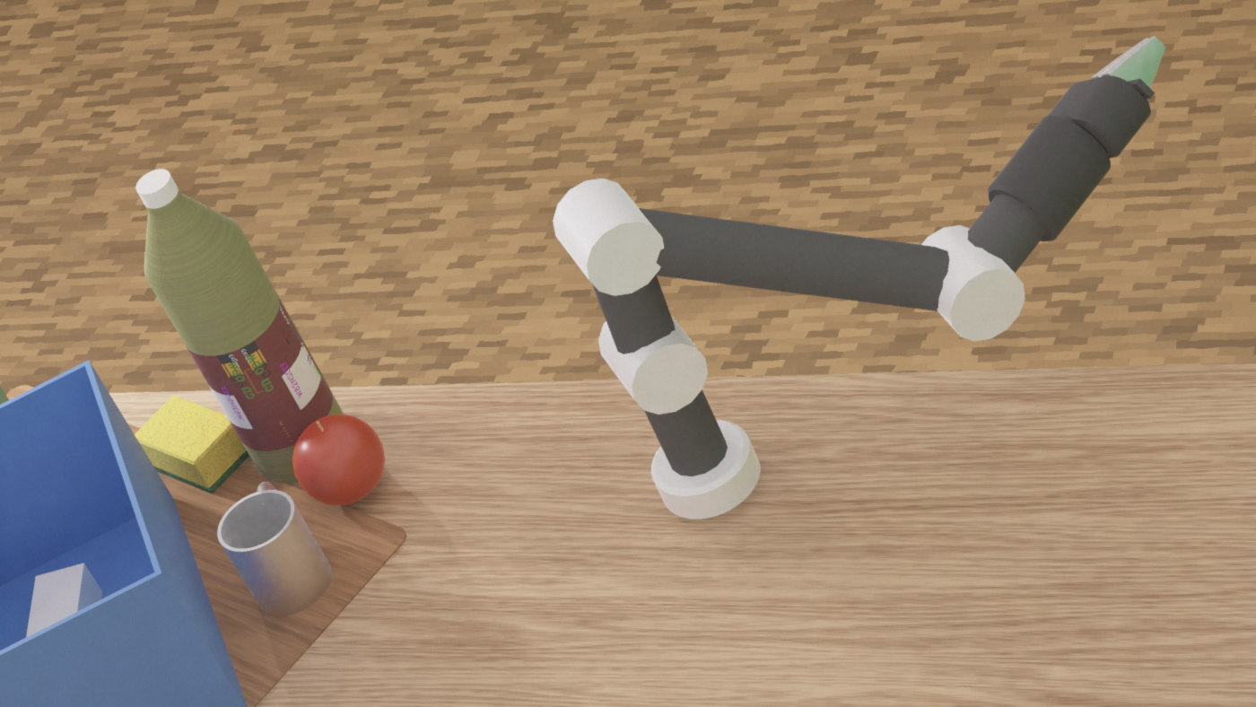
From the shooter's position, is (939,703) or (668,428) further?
(668,428)

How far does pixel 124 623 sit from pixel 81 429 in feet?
0.974

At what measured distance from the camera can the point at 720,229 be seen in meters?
2.649

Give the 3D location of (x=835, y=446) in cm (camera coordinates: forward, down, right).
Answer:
(280.5, 7.4, 16.6)

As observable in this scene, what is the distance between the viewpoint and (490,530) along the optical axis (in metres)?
2.874

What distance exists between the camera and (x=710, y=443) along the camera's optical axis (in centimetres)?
277.0

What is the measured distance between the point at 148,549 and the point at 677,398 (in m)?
0.428

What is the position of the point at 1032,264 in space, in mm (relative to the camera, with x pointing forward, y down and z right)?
(4098, -104, 472)

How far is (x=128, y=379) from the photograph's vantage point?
14.893ft

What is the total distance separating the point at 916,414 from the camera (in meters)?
2.800

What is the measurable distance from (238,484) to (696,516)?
457 millimetres

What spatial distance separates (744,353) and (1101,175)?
1.467 m

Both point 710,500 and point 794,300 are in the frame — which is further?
point 794,300

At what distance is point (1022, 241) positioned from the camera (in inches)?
105.83

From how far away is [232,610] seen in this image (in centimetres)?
291.0

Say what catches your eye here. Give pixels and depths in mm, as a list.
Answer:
- sponge (192, 444): 3024 mm
- bottle (232, 325): 2888 mm

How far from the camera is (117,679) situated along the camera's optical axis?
2749mm

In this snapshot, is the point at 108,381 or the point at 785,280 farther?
the point at 108,381
